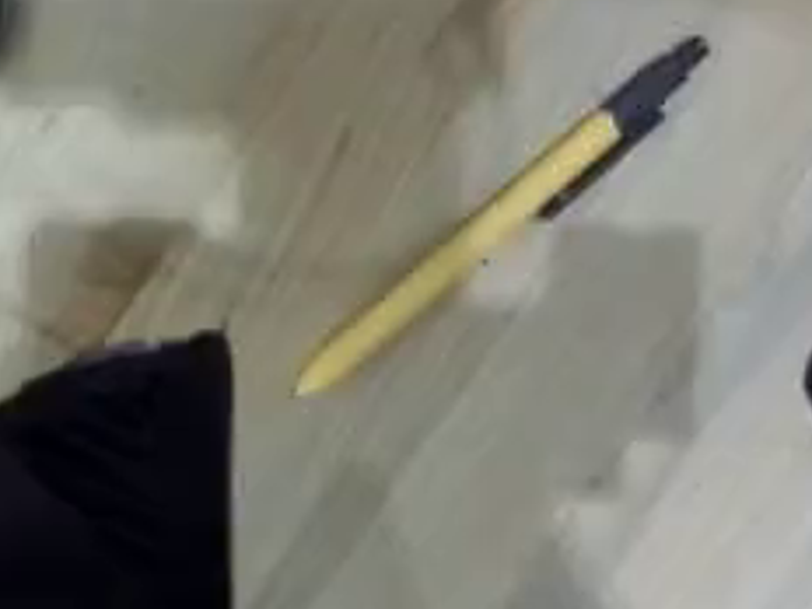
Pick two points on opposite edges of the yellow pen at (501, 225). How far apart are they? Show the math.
True size ≈ 14.9 cm
Opposite edges: (303, 397), (708, 47)
Size in pixels = √((708 - 303)² + (397 - 47)²) = 535 px
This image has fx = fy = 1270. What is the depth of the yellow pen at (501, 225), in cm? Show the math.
Distance from the camera = focal length × true size / size in pixels = 1270 × 14.9 / 535 = 35.4 cm
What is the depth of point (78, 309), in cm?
35.6
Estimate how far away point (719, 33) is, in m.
0.36
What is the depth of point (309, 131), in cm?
35.5
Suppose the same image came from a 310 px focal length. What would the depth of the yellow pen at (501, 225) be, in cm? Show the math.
Distance from the camera = focal length × true size / size in pixels = 310 × 14.9 / 535 = 8.6 cm
